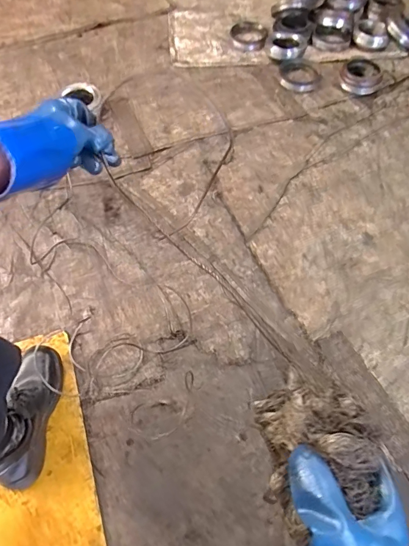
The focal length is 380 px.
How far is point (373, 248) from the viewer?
1.036 meters

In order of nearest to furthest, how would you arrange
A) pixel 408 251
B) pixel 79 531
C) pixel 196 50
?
1. pixel 79 531
2. pixel 408 251
3. pixel 196 50

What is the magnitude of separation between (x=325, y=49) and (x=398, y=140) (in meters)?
0.515

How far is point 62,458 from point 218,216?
0.701 metres

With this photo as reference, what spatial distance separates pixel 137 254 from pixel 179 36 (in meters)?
0.983

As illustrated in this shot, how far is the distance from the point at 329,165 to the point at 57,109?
3.092ft

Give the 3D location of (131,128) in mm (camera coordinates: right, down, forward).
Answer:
(-236, -467, 1235)

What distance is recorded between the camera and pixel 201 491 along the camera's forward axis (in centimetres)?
73.9

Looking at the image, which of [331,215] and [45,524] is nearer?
[45,524]

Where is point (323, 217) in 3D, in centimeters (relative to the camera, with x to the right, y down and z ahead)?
(33.6, -15.6, 107.9)

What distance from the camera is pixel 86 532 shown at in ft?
2.289

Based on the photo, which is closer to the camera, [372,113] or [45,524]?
[45,524]

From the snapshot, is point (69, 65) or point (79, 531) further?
point (69, 65)

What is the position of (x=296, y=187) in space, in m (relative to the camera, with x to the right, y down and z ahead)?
(0.273, -0.255, 1.135)

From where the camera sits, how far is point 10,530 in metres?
0.693

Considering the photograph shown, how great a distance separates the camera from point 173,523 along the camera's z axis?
0.712m

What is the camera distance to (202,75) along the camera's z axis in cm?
139.2

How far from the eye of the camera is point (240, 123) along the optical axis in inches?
49.35

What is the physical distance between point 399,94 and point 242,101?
57.2cm

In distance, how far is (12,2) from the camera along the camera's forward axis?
157.9 cm

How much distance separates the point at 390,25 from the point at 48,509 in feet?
6.225

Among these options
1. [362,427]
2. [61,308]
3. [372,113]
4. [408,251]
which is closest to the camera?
[362,427]

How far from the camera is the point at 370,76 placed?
4.528 feet
